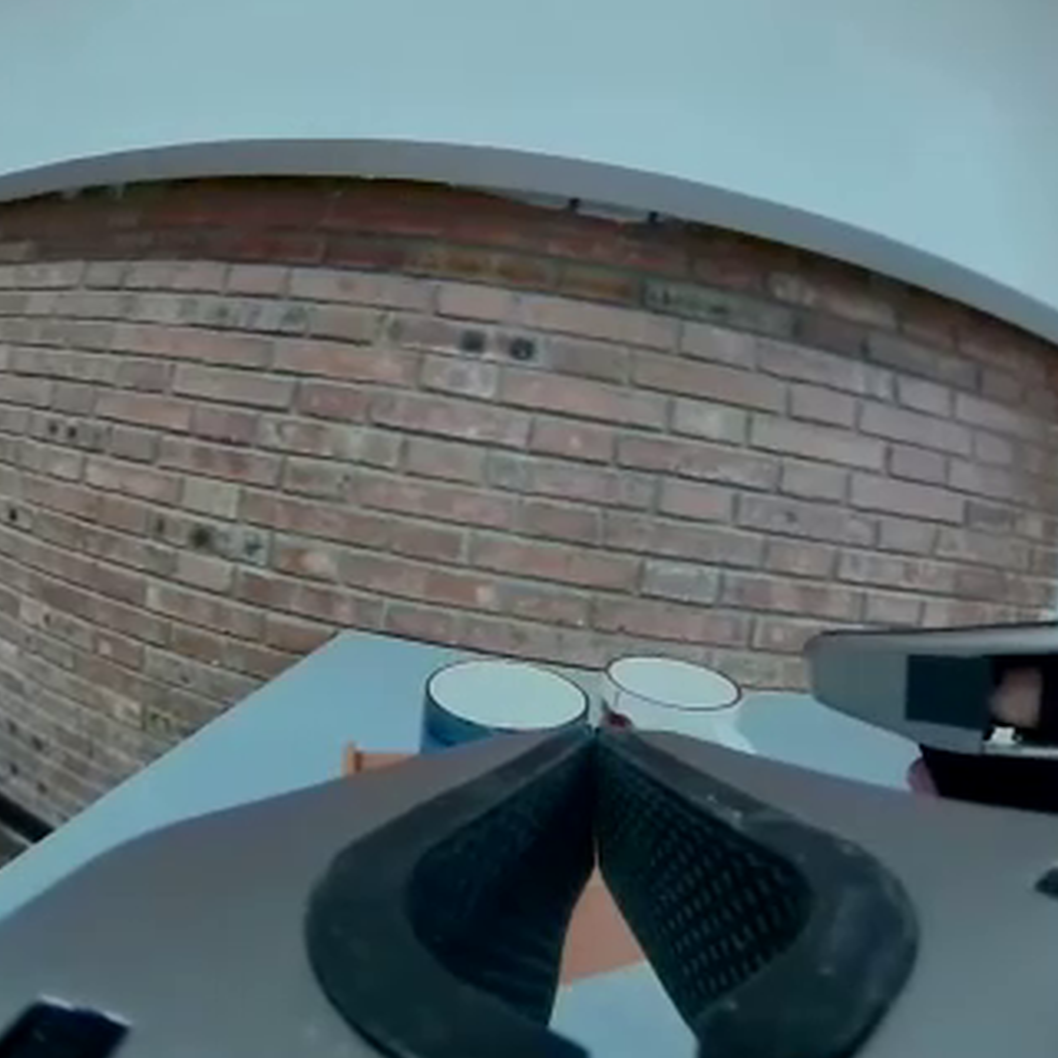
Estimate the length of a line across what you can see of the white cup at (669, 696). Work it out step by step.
Physical span ≈ 7.2 cm
Edges: (607, 684), (739, 711)
Span in pixels = √((739 − 607)² + (711 − 684)²) = 135 px
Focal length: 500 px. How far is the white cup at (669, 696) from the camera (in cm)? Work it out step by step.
Depth = focal length × physical span ÷ span in pixels = 500 × 7.2 ÷ 135 = 26.7 cm
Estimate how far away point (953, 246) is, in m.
0.574
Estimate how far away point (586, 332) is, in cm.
68.9
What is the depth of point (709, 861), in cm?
7.0
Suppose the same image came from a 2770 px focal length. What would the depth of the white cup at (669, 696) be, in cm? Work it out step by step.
Depth = focal length × physical span ÷ span in pixels = 2770 × 7.2 ÷ 135 = 147.7 cm
